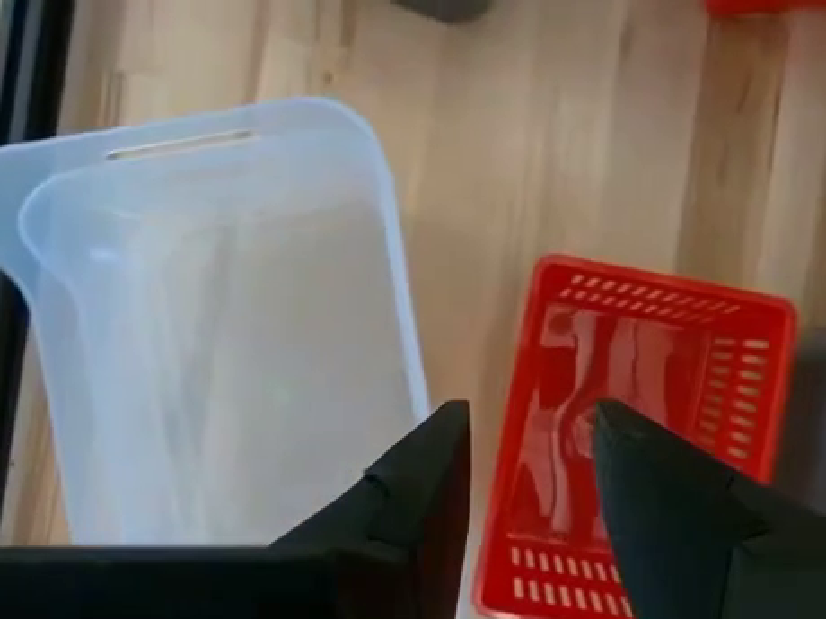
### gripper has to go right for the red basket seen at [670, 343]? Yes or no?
yes

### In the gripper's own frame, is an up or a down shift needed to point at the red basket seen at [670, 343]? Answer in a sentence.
Move down.

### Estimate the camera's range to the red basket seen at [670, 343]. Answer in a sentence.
That's 0.295 metres.

